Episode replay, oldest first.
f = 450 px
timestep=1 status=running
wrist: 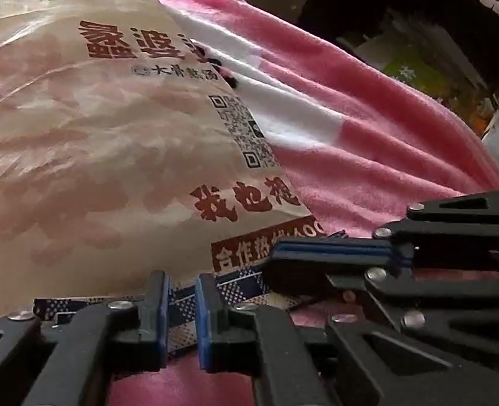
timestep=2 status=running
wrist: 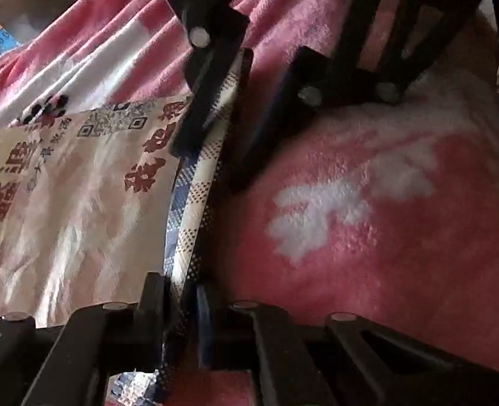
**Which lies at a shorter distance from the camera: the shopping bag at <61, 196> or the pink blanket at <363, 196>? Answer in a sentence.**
Of the shopping bag at <61, 196> and the pink blanket at <363, 196>, the shallower in depth is the pink blanket.

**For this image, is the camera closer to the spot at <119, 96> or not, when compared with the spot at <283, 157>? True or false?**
false

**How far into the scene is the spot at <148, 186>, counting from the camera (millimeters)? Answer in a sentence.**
The spot at <148, 186> has a depth from the camera of 200 mm.

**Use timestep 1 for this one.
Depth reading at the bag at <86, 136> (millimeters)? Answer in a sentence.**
As far as I can tell, the bag at <86, 136> is 178 mm from the camera.

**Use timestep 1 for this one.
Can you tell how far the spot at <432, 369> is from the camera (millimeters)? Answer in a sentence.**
The image puts the spot at <432, 369> at a depth of 83 mm.

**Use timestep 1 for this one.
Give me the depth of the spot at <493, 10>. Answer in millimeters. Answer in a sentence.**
The camera's distance to the spot at <493, 10> comes out to 677 mm.

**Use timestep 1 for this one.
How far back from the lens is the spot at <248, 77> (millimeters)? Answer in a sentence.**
The estimated depth of the spot at <248, 77> from the camera is 288 mm.

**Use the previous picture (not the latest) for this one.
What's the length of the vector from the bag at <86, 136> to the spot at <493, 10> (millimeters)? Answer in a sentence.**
The bag at <86, 136> and the spot at <493, 10> sit about 782 mm from each other.

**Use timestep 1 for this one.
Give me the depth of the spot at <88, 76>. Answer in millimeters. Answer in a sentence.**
From where the picture was taken, the spot at <88, 76> is about 201 mm away.

